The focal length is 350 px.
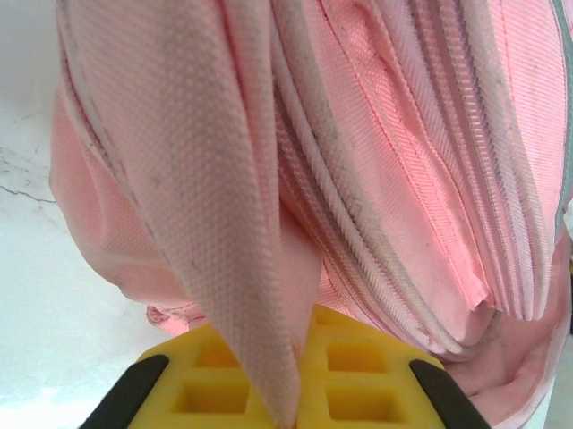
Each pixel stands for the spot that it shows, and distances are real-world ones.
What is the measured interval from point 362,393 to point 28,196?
146 mm

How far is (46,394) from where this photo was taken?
150mm

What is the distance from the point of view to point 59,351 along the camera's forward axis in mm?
151

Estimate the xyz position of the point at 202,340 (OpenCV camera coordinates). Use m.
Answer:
(-0.017, 0.026, 0.070)

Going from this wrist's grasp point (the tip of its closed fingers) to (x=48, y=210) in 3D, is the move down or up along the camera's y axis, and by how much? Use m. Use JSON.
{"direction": "up", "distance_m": 0.031}

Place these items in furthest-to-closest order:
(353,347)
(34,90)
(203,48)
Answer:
(34,90) > (353,347) > (203,48)

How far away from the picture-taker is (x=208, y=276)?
5.3cm

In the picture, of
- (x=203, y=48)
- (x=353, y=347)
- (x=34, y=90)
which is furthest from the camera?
(x=34, y=90)

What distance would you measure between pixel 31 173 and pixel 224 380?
0.130 meters

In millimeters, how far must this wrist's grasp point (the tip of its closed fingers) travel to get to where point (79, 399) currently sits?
127

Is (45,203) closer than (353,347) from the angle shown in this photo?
No

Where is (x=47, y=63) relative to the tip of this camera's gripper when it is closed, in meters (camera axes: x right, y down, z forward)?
(-0.096, -0.090, 0.042)

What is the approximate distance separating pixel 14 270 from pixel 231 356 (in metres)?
0.120

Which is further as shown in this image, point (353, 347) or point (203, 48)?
point (353, 347)

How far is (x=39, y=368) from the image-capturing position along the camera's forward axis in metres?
0.148

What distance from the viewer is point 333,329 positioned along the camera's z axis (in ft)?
0.244

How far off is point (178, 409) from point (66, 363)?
0.132 m

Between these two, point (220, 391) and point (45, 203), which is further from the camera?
point (45, 203)

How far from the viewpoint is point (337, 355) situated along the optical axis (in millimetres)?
69

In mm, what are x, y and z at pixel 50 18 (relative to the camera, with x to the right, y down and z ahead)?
(-92, -77, 136)

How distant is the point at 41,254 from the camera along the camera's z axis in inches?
5.65

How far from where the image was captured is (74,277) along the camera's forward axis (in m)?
0.151

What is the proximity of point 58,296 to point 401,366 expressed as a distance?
147mm

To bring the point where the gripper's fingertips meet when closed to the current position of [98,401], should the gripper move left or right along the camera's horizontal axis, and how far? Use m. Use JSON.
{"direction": "left", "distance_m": 0.089}

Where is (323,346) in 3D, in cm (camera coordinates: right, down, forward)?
(0.8, 2.6, 6.9)

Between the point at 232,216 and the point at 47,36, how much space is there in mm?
141

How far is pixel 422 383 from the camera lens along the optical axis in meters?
0.057
